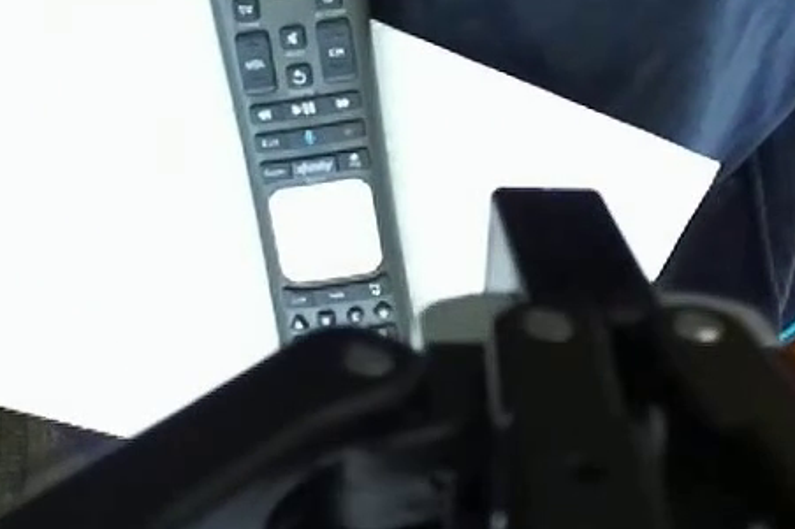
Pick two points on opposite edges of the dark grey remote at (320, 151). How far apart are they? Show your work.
Physical size: about 4.5 cm
Edge pixels: (247, 162), (383, 143)
Size in pixels = sqrt((383 - 247)^2 + (162 - 143)^2) = 137 px
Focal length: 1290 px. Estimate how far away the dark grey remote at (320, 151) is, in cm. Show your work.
Distance from the camera = focal length * physical size / size in pixels = 1290 * 4.5 / 137 = 42.4 cm
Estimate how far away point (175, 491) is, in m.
0.10
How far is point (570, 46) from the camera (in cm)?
44.0
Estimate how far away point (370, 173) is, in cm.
42.6
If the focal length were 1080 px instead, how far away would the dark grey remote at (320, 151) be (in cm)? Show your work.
Distance from the camera = focal length * physical size / size in pixels = 1080 * 4.5 / 137 = 35.5 cm
